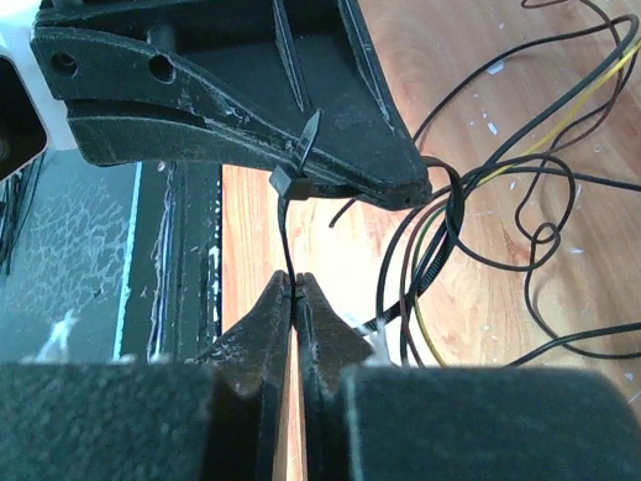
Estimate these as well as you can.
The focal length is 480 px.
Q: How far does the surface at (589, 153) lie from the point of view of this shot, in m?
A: approx. 0.230 meters
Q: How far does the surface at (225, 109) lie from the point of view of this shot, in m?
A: approx. 0.134 meters
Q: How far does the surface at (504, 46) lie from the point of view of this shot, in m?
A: approx. 0.279 meters
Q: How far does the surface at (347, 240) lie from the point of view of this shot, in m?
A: approx. 0.300 meters
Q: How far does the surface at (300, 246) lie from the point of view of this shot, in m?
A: approx. 0.322 meters
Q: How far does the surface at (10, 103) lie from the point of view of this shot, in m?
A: approx. 0.168 meters
